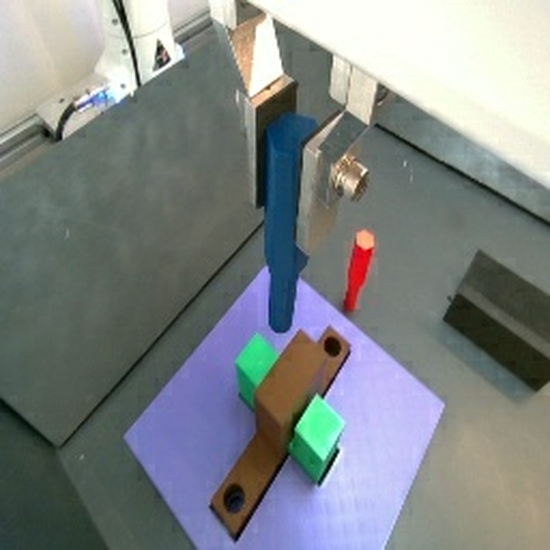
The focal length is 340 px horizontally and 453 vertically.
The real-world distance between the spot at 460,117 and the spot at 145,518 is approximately 0.385 meters.
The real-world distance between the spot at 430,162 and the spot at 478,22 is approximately 0.611 meters.
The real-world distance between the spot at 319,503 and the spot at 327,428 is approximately 0.063 meters.
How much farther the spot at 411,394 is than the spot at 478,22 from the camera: 0.283 meters.
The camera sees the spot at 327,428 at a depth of 0.276 meters.
